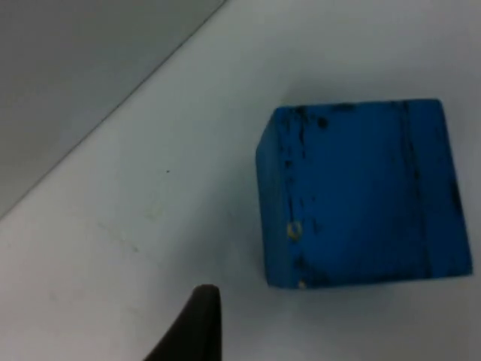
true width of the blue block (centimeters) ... 6.1
